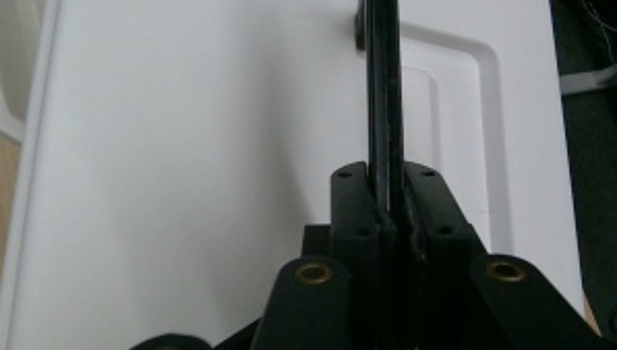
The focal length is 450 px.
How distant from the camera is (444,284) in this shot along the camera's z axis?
0.255 feet

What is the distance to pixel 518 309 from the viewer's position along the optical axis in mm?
62

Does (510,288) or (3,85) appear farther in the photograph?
(3,85)

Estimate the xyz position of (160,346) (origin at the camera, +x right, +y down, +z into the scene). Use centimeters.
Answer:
(-2.0, 2.3, 6.2)

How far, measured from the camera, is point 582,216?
133.4cm

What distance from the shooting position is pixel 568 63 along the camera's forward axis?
146.8cm

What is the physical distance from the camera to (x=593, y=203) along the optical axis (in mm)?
1365

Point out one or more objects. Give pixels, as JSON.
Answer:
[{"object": "black handle", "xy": [379, 75]}]

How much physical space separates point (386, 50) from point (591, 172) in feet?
5.155

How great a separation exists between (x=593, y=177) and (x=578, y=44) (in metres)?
0.488

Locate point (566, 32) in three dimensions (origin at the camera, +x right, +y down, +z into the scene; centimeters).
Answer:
(91.0, -50.5, 150.5)

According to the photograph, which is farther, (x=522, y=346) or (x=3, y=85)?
(x=3, y=85)

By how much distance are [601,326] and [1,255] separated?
4.874 ft

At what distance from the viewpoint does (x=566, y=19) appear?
1.523 m

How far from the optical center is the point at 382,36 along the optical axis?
0.357 feet

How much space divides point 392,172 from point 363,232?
0.073 feet

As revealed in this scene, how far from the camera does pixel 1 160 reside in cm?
29.0
